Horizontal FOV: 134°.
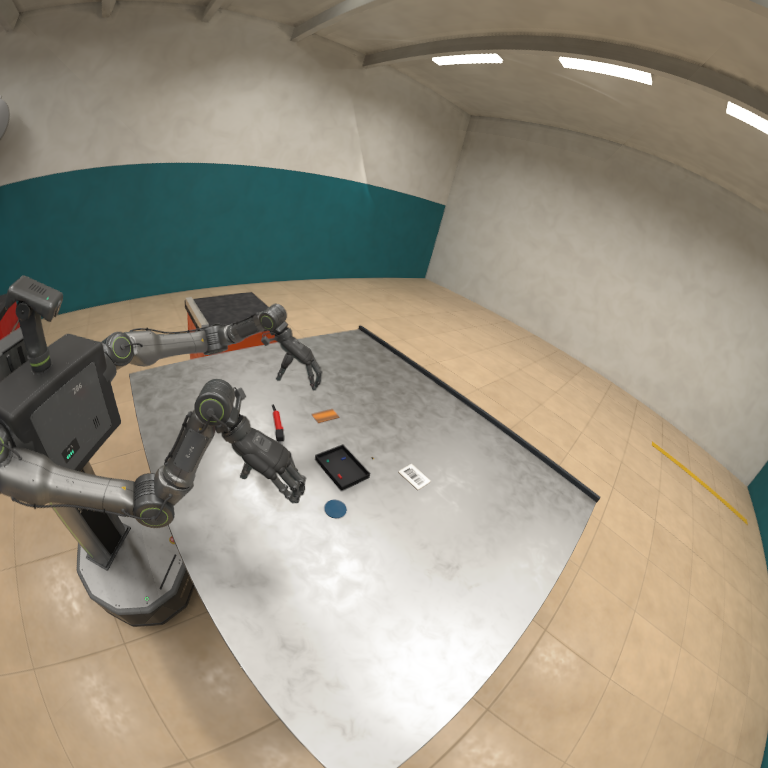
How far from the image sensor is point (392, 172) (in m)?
5.24

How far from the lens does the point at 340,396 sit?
56.92 inches

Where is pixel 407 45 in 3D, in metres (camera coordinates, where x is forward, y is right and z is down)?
(2.873, 0.334, -4.810)

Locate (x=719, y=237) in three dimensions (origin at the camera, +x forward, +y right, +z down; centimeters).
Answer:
(287.7, 537.9, -234.9)

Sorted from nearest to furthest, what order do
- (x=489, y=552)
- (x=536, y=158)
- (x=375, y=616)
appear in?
(x=375, y=616) < (x=489, y=552) < (x=536, y=158)

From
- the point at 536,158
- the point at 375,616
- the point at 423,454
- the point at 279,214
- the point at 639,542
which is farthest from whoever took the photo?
the point at 536,158

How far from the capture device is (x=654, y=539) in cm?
199.5

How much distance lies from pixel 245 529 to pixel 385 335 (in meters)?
3.50

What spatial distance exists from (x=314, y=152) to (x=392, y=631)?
18.131 feet

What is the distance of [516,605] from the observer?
0.76 meters

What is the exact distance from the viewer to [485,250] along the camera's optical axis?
6273 millimetres

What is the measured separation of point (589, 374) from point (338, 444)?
17.479ft

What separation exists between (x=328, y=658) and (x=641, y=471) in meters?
3.83

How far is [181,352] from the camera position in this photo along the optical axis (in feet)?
3.29

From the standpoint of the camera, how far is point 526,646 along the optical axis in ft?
4.10

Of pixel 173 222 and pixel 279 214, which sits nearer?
pixel 173 222

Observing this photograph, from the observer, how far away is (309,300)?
4609 mm

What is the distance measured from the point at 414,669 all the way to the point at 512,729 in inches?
44.14

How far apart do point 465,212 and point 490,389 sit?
4.74 m

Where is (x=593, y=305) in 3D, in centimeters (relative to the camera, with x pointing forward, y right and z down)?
(495.5, 376.3, -141.0)

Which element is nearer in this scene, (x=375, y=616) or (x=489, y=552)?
(x=375, y=616)

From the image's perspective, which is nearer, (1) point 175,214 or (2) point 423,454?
(2) point 423,454

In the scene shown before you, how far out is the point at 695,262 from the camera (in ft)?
10.99
